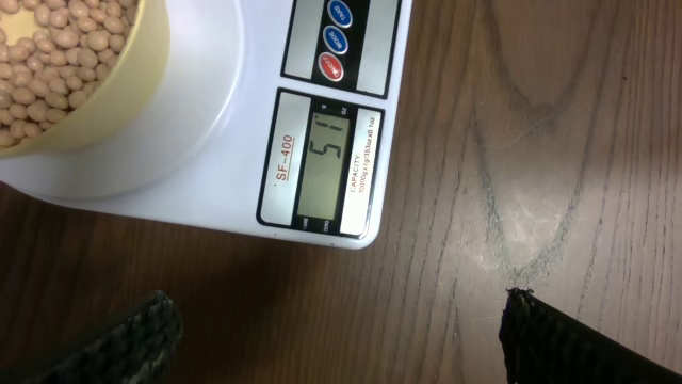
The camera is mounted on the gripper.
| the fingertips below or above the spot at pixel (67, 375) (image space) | Above. |
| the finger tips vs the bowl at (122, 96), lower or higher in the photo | Lower. |
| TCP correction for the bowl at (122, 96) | Left 7.6 centimeters and up 5.0 centimeters. |
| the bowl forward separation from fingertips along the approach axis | 5.0 centimeters. |
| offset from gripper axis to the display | Left 0.8 centimeters and up 1.2 centimeters. |
